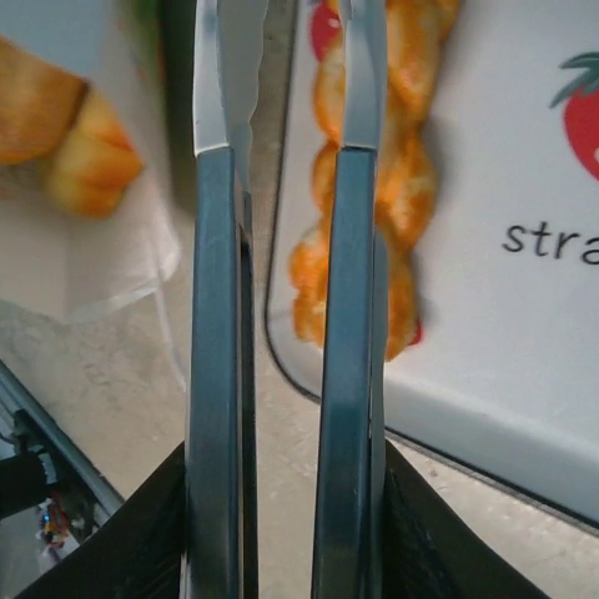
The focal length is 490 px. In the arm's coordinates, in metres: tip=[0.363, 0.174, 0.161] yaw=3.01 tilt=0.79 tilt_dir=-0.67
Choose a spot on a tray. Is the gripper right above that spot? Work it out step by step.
Tray: at (528, 362)
Spot straight below the gripper: (521, 341)
Gap right in the image ≈ 0.003 m
Gap up in the image ≈ -0.008 m
Image right, in the arm's axes = (cos(yaw), sin(yaw)) = (cos(3.01), sin(3.01)) = (-0.991, 0.131)
Image up, in the arm's axes = (-sin(yaw), cos(yaw)) = (-0.131, -0.991)
Move = gap right * image right + gap up * image up = 0.003 * (-0.991, 0.131) + (-0.008) * (-0.131, -0.991) = (-0.002, 0.008) m
Target = tip + move = (0.363, 0.174) + (-0.002, 0.008) = (0.361, 0.182) m
Distance to move = sqrt((-0.002)^2 + 0.008^2) = 0.008 m
Lined up (within 0.02 m)? 0.008 < 0.02, so yes
